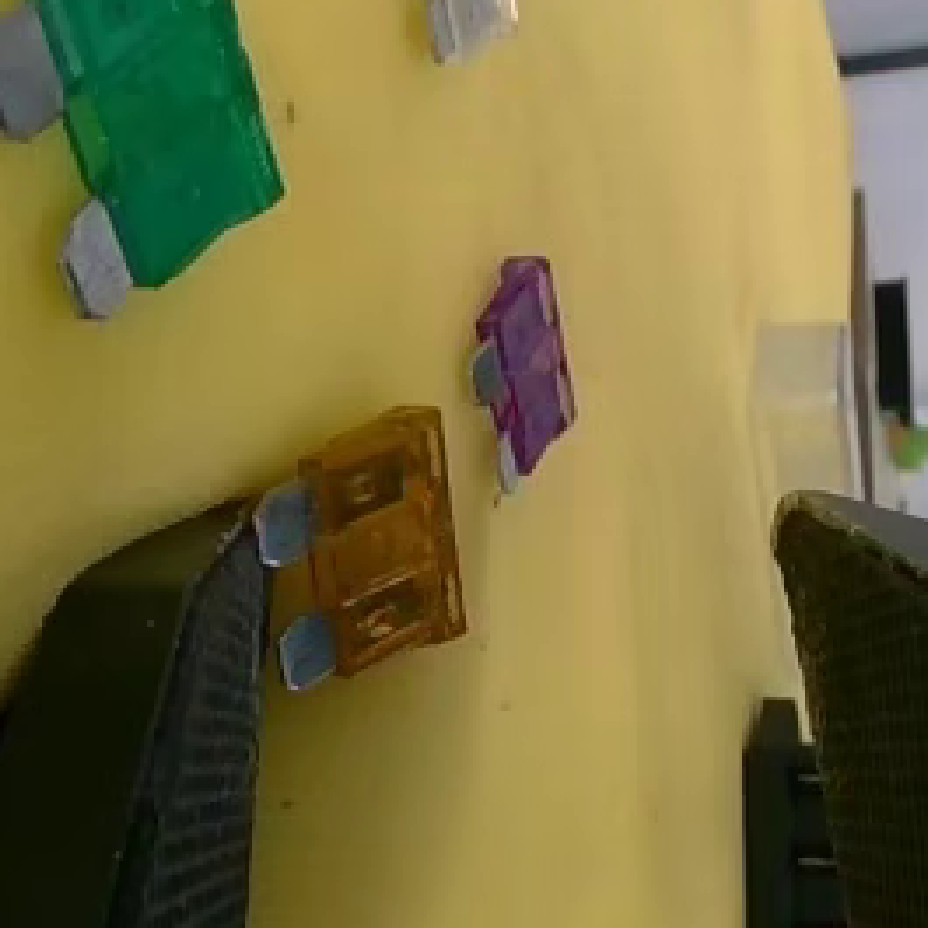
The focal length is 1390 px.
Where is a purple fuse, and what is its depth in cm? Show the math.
Location: (523, 379)
Edge pixels: (501, 266), (537, 462)
Apparent size = √((537 − 501)² + (462 − 266)²) = 199 px
Real size ≈ 2.0 cm
Distance = focal length × real size / apparent size = 1390 × 2.0 / 199 = 14.0 cm
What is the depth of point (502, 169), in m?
0.144
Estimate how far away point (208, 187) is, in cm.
8.1
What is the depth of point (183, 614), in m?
0.068
